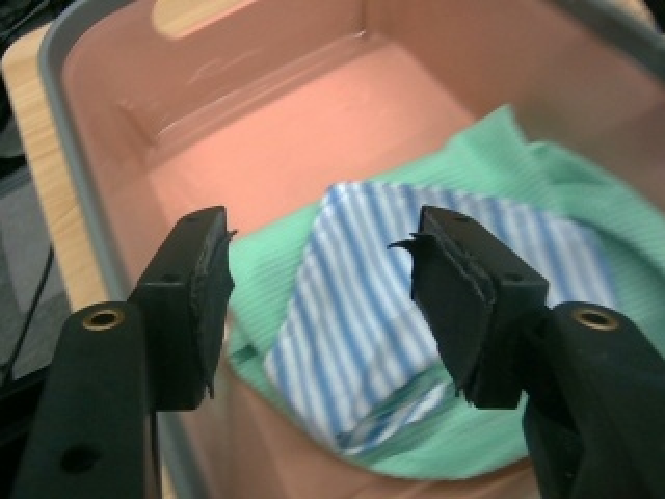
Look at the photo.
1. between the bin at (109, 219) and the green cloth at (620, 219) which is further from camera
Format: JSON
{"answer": "green cloth"}
